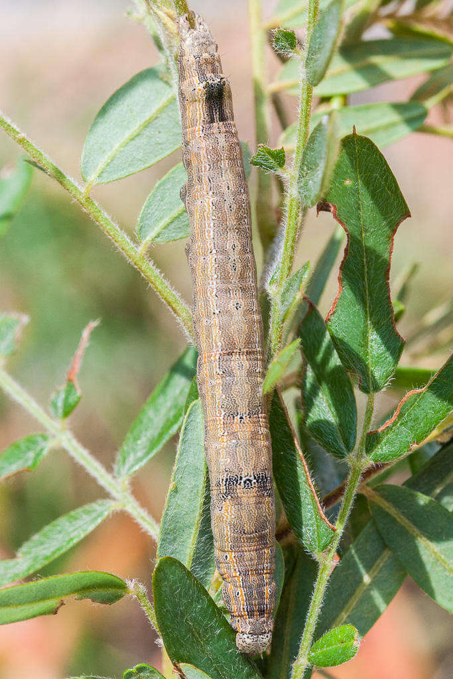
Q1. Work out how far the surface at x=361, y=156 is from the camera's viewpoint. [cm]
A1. ~7.1 cm

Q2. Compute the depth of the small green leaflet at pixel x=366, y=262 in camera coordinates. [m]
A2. ~0.073 m

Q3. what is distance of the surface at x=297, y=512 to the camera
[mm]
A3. ~73 mm

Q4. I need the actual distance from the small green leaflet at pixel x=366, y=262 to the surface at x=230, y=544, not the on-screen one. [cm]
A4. ~2.5 cm

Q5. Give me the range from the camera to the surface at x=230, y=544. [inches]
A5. ~3.0 in

